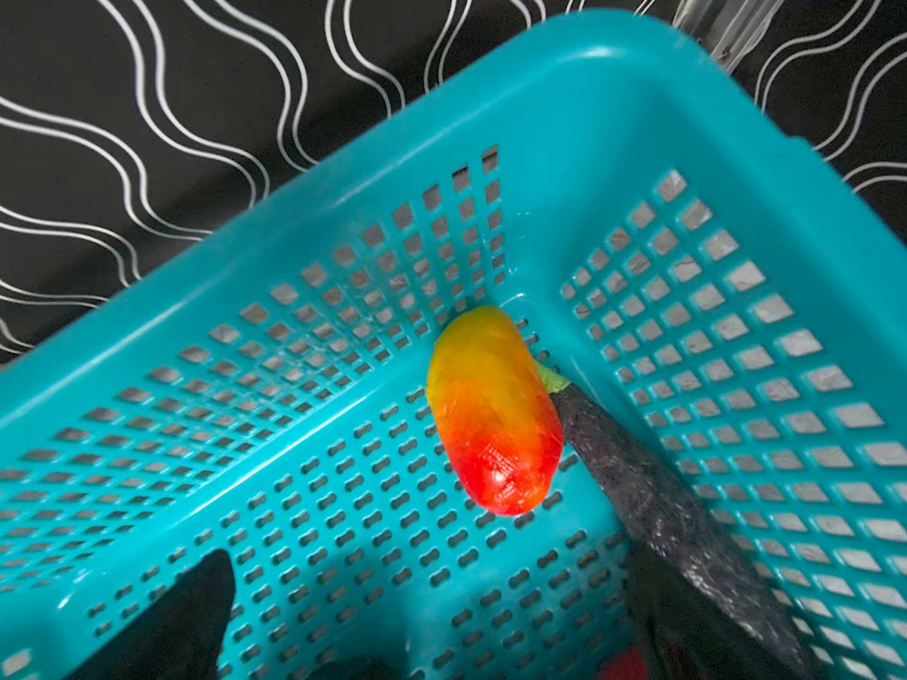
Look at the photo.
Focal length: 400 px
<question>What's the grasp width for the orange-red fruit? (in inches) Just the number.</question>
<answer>1.8</answer>
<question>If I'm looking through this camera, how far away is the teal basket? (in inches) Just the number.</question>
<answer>5.5</answer>
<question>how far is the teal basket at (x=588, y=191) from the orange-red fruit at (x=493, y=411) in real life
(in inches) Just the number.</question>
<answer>3.2</answer>
